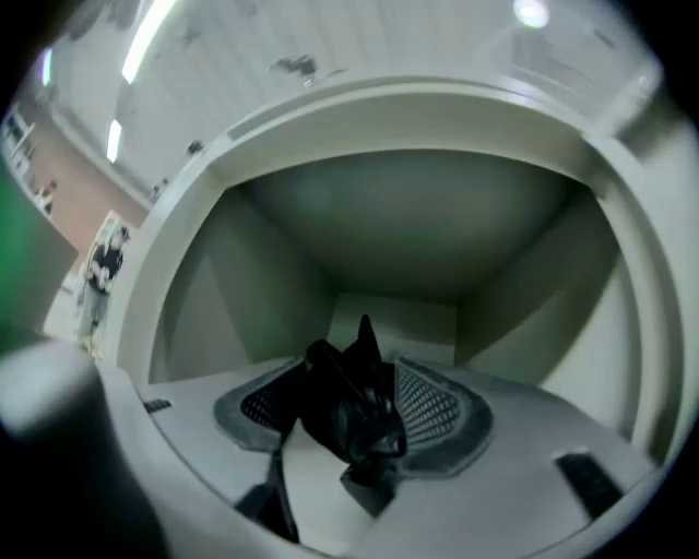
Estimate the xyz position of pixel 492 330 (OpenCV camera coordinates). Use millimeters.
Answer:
(201, 76, 185)

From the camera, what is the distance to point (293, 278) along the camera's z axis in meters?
0.27

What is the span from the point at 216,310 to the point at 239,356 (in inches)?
2.73

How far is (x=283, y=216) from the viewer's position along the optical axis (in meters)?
0.19

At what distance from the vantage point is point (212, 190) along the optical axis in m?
0.10

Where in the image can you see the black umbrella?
(357,413)

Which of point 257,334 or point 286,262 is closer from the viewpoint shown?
point 257,334

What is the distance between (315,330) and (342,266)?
15.6 centimetres

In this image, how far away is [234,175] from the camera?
9.7 cm

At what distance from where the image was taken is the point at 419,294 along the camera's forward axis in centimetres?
34.0

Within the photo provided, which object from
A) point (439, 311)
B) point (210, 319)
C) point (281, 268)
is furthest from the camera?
point (439, 311)

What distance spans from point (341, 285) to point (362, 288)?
0.05 metres

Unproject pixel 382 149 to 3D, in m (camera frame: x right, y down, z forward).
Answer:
(0.016, -0.061, 0.067)

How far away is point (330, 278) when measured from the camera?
1.269 feet

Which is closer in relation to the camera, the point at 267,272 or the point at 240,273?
the point at 240,273

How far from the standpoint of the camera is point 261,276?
199mm

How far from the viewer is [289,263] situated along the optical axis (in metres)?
0.25

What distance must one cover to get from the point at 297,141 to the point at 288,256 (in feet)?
0.63
